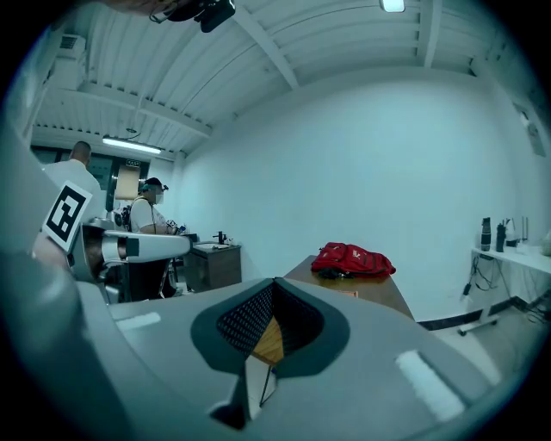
| closer to viewer the spot at pixel <251, 223> vs the spot at pixel <225, 145> | The spot at pixel <251, 223>. |
| camera-nearest of the spot at pixel <364, 131> and the spot at pixel <270, 111> | The spot at pixel <364, 131>. |
| the spot at pixel <328, 192> z-depth | 3.5 ft. |
| distance camera to the spot at pixel <373, 256> | 2.4 ft. |
| the spot at pixel <218, 173> depth value | 6.3 ft. |
| the spot at pixel <270, 111> to the spot at pixel <225, 145> dist | 2.9 ft. |
